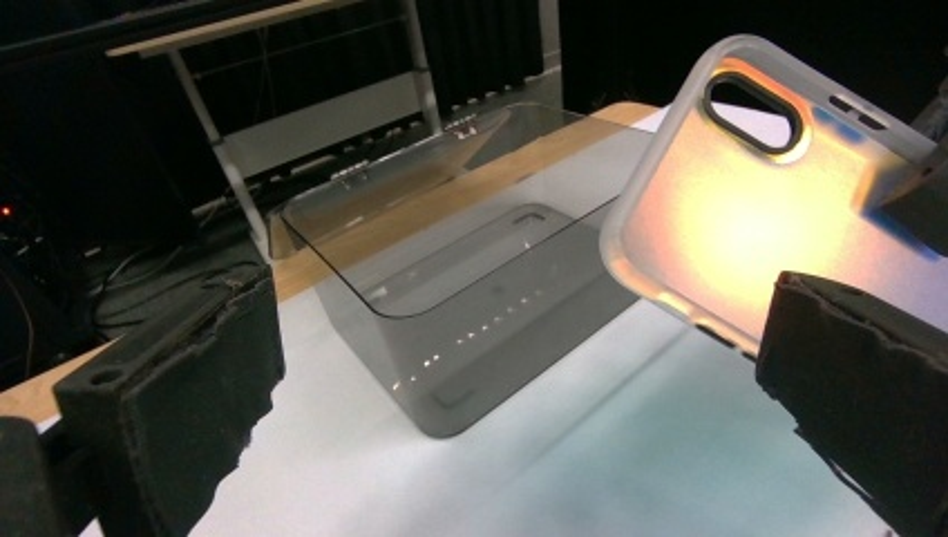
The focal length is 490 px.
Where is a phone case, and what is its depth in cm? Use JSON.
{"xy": [774, 162], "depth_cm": 13.1}
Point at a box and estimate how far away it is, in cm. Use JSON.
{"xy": [468, 289], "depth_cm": 23.3}
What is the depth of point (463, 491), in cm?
25.5
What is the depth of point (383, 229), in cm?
40.2
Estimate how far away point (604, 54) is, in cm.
144.9
